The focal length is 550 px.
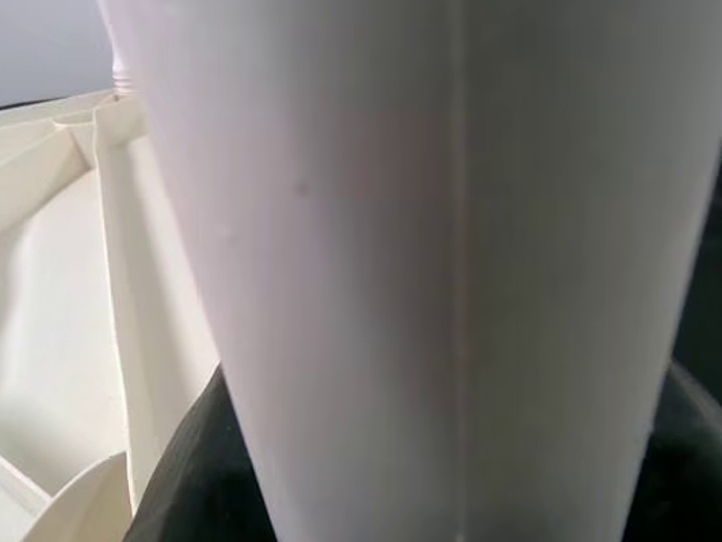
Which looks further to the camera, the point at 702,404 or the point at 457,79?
the point at 702,404

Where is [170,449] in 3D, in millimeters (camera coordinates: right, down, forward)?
(-23, 21, 67)

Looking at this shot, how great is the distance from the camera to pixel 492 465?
61 millimetres

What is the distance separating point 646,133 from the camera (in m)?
0.05

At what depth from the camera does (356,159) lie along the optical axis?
0.04 m

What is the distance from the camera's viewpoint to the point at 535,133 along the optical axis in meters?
0.04

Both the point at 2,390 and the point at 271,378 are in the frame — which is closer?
the point at 271,378

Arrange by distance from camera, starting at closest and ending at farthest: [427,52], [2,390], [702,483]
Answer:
[427,52]
[702,483]
[2,390]

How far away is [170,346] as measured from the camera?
0.698ft

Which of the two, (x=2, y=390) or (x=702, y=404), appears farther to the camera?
(x=2, y=390)

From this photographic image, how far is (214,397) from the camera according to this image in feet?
0.23

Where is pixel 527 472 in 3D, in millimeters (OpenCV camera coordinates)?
(19, 23, 62)

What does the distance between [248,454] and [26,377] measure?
18.9cm

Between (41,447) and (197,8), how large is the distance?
182 millimetres

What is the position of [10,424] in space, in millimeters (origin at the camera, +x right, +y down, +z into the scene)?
(-120, 52, 190)

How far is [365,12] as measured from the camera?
0.126 feet

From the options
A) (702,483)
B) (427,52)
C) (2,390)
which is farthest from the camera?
(2,390)

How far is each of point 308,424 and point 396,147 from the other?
32 mm

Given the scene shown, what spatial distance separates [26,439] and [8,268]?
14.5 centimetres

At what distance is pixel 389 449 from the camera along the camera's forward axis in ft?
0.20

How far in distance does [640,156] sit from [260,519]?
56 millimetres

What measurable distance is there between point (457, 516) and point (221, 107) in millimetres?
52

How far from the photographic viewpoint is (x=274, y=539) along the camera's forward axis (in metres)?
0.07
